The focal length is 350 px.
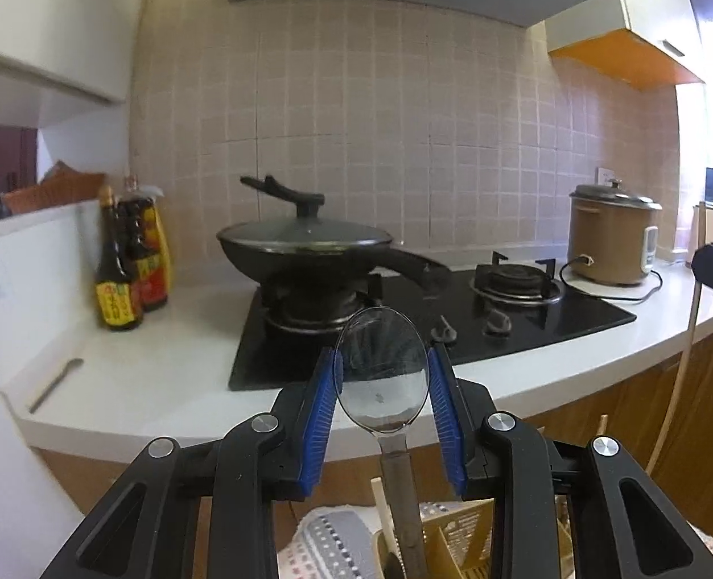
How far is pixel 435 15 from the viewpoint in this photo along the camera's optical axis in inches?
28.89

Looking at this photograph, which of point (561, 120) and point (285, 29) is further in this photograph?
point (561, 120)

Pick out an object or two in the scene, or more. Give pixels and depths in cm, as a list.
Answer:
- shiny metal spoon [382, 377]: 12.2 cm
- striped woven cloth [328, 565]: 28.2 cm

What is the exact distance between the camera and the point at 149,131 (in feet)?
2.355

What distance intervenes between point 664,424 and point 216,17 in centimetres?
155.9

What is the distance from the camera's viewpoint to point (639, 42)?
52.6 cm

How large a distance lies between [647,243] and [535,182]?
0.405 m

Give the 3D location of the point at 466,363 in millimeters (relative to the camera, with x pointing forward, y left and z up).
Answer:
(461, -151, -103)

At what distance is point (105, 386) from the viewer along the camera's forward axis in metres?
0.399

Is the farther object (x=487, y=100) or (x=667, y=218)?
(x=667, y=218)

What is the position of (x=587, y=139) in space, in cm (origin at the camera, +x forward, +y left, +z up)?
(92.1, -77.9, 50.6)

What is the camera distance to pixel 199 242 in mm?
836

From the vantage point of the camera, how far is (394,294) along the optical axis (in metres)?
0.724

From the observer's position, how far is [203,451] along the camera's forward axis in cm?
7.4

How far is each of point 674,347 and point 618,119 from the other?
94.6 centimetres

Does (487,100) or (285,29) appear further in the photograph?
(487,100)

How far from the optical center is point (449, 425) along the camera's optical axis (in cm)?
8.1

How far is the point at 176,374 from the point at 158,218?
1.614 feet
